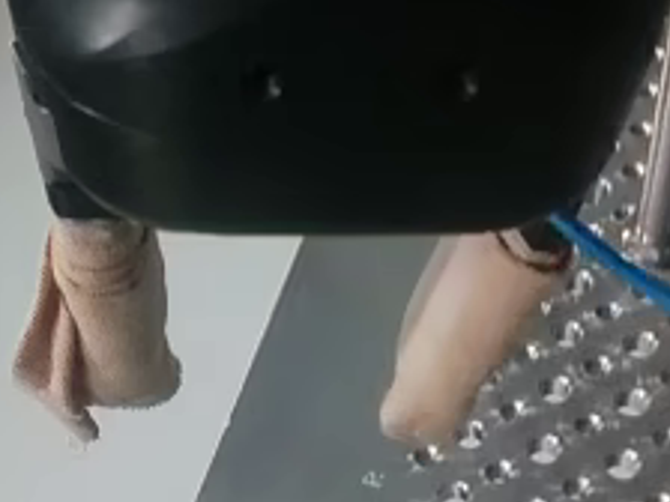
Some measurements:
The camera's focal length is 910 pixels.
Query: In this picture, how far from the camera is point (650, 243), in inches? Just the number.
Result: 11.5
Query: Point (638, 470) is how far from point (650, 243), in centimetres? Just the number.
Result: 7.6
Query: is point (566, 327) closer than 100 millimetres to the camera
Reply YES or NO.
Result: NO
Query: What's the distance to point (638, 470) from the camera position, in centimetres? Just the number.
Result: 24.9
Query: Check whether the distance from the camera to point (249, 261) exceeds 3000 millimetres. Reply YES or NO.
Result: NO
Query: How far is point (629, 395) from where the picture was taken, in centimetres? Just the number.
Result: 26.5
